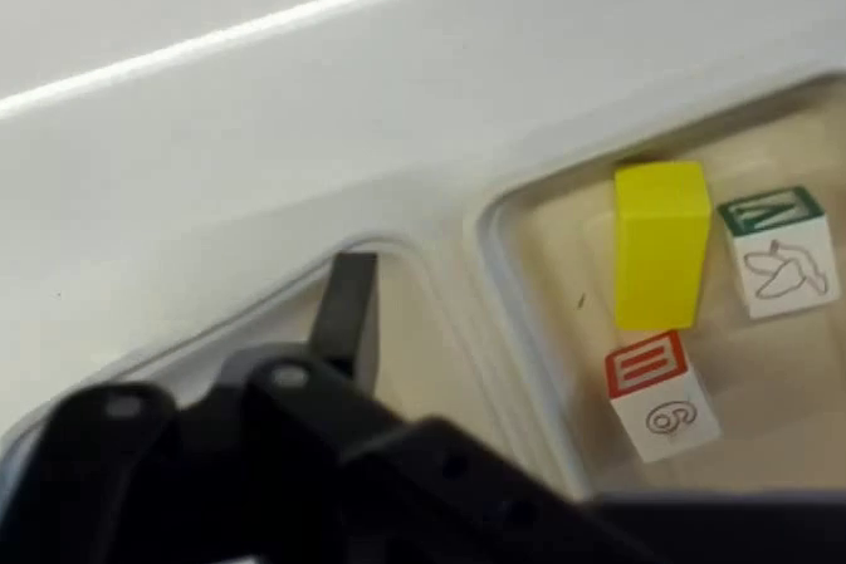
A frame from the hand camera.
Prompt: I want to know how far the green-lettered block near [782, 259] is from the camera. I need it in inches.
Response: About 11.8 inches.

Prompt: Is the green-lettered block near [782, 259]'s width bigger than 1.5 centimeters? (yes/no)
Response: Yes.

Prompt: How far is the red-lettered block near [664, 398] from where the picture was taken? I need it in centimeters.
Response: About 32.4 centimeters.

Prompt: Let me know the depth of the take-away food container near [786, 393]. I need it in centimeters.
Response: About 35.6 centimeters.

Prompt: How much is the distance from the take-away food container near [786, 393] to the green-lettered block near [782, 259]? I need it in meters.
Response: About 0.083 meters.

